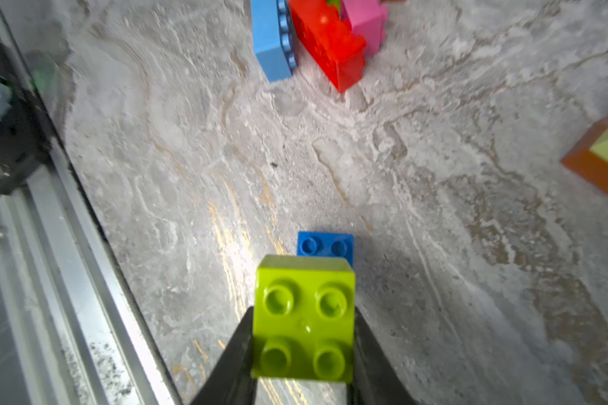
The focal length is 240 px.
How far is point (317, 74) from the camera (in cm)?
18.6
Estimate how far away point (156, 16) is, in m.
0.24
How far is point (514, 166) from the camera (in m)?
0.14
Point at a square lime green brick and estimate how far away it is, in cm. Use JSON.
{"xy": [303, 319], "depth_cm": 7.8}
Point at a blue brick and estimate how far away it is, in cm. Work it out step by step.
Position in the image: (324, 245)
Edge pixels: (297, 246), (353, 250)
Span in the image = √((353 − 297)² + (250 − 246)²) = 56 px
Actual span ≈ 3.1 cm
Depth = focal length × actual span ÷ span in the image = 240 × 3.1 ÷ 56 = 13.3 cm
